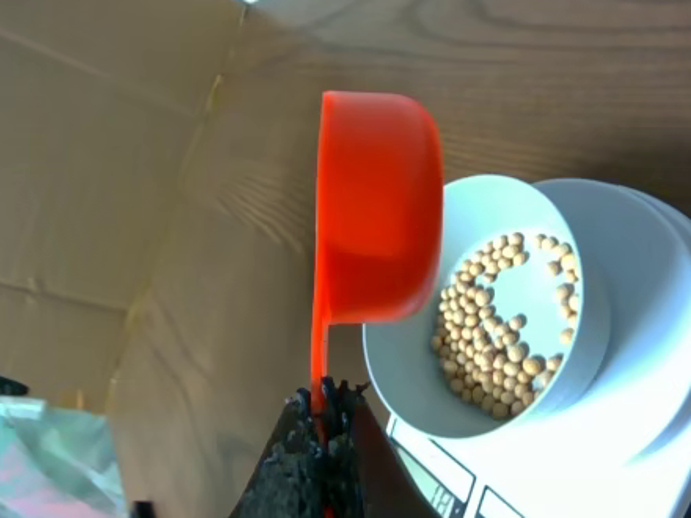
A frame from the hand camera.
What is the true 3D distance from the spot at pixel (11, 289) to the spot at pixel (545, 110) in mm?

880 mm

Next, the distance between the spot at pixel (363, 455) and the spot at pixel (633, 211). Answer in mm.

203 mm

Tell me the distance from the camera to the spot at pixel (363, 455). Answer in mm.

71 mm

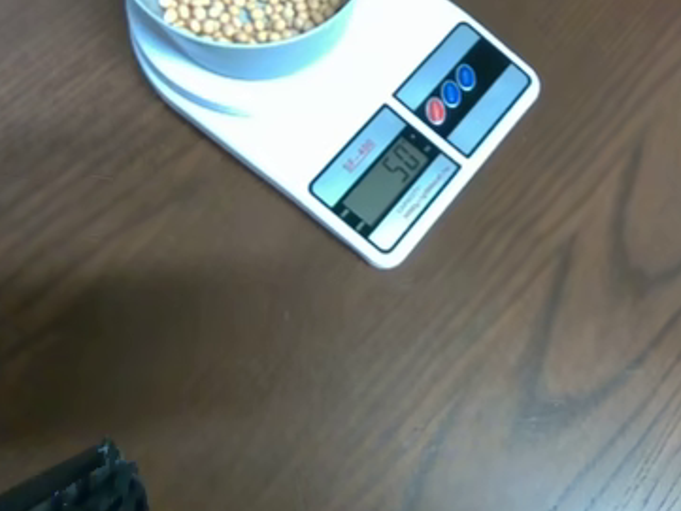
What is the true 3D distance from the spot at pixel (0, 23) to the spot at pixel (185, 242) in mm?

175 mm

Next, the distance between the spot at pixel (83, 114) and the spot at pixel (191, 276). Answer in mm.

115 mm

Tell me the distance from the camera to the spot at pixel (517, 287). Answer in mm.

333 mm

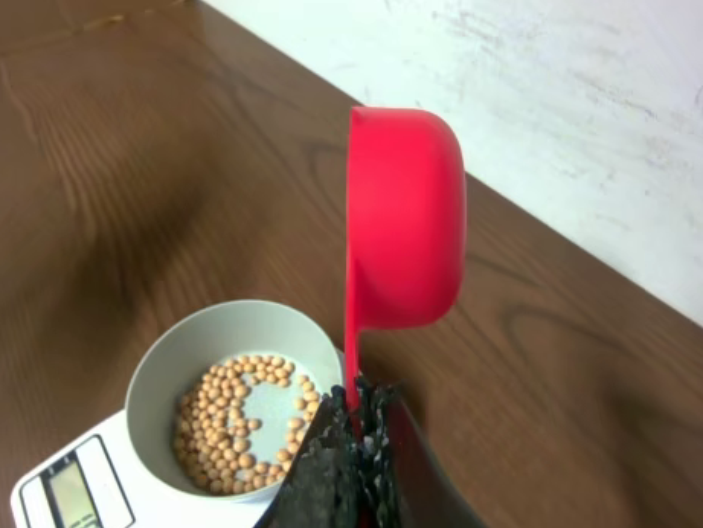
What is the true 3D distance from the spot at pixel (484, 507) to the spot at pixel (479, 19) in mm?

381 mm

Next, the distance between the spot at pixel (195, 186) and the spot at pixel (290, 141). Answer in mm.

124 mm

Tell me the distance from the camera to the spot at pixel (195, 186). Answer in mm.

527 mm

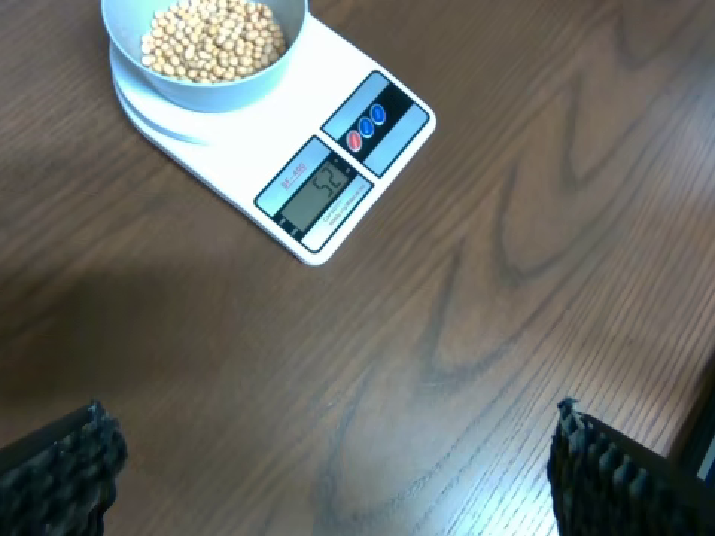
What is the true 3D distance from the spot at pixel (212, 216) to the spot at pixel (396, 484) in mm?

216 mm

Next, the distance between the spot at pixel (277, 431) and the spot at pixel (17, 453). Answer in mm.

243 mm

Tell me the distance from the camera to the spot at pixel (249, 378). Answer in mm.

308 mm

